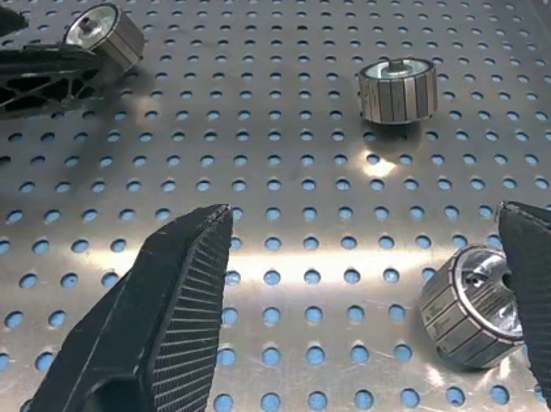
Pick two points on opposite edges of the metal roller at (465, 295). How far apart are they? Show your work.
Real size ≈ 3.9 cm
Opposite edges: (457, 253), (480, 367)
Size in pixels = √((480 - 457)² + (367 - 253)²) = 116 px
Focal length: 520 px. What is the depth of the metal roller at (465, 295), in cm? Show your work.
Distance = focal length × real size / size in pixels = 520 × 3.9 / 116 = 17.5 cm
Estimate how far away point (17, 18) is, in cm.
24.5
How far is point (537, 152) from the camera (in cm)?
25.5
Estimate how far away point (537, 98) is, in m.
0.28
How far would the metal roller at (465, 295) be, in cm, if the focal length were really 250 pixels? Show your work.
Distance = focal length × real size / size in pixels = 250 × 3.9 / 116 = 8.4 cm
